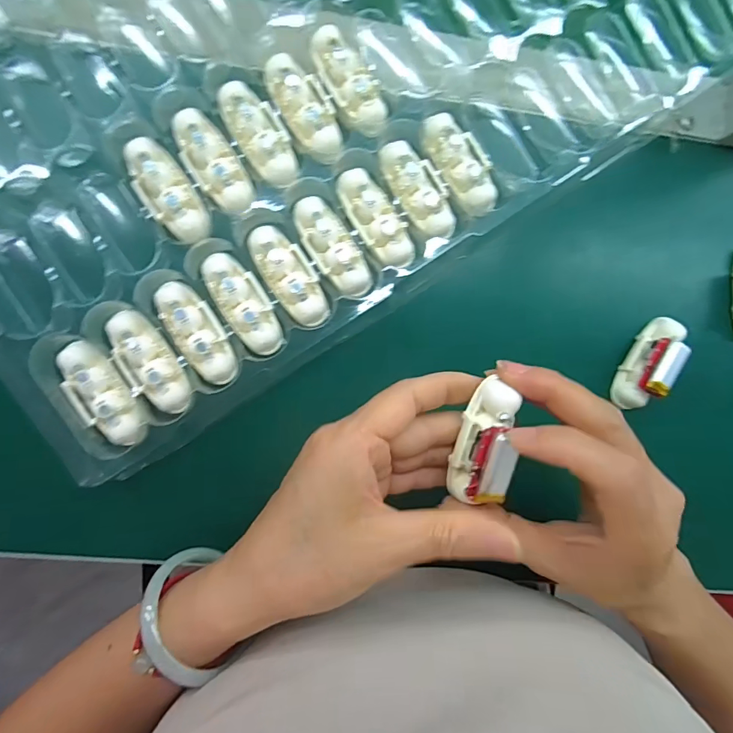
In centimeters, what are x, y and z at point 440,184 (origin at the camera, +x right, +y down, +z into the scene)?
(4.5, -11.0, 26.1)

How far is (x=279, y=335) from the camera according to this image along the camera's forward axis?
0.836 ft

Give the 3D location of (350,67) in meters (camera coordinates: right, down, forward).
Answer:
(-0.009, -0.172, 0.249)

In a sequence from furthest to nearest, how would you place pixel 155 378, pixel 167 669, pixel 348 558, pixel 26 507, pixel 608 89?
pixel 26 507, pixel 608 89, pixel 155 378, pixel 167 669, pixel 348 558

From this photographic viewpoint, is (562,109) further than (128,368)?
Yes

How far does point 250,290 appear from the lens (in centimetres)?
24.9

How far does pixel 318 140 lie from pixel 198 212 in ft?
0.263

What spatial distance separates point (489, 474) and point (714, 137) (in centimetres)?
27.5

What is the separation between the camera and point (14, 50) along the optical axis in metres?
0.241

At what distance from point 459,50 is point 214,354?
9.37 inches

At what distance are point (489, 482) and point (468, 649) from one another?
0.281 ft

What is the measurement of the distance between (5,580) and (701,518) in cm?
152.3

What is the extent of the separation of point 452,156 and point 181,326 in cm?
18.6

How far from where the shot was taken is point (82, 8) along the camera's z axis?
239mm

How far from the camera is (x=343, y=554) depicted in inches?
6.52

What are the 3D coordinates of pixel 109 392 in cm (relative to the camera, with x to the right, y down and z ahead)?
(-14.3, 1.4, 24.0)

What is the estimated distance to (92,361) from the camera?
0.240m

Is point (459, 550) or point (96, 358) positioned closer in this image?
point (459, 550)

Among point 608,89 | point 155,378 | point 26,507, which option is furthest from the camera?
point 26,507

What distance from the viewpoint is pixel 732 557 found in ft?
1.541

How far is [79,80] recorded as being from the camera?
24.6 cm

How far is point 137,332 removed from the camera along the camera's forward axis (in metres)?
0.245

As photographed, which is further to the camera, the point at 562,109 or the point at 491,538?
the point at 562,109
